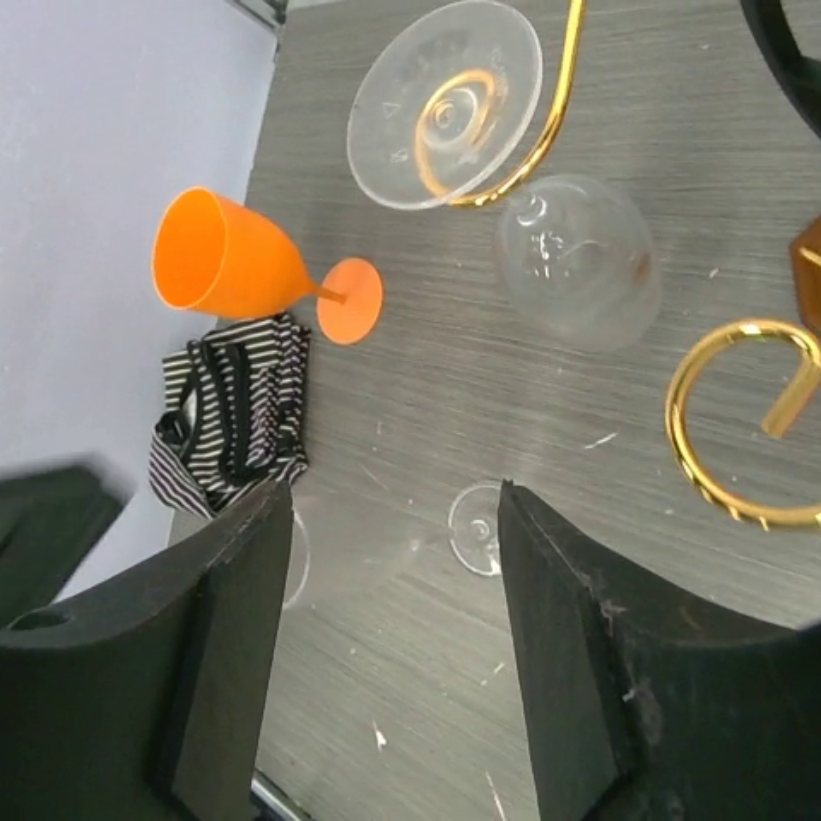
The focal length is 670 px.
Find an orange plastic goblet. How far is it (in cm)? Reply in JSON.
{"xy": [250, 274], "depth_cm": 44.8}
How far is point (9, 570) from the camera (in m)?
0.207
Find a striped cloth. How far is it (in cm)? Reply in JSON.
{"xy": [228, 419], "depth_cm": 64.1}
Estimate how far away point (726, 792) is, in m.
0.053
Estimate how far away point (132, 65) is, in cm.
62.1
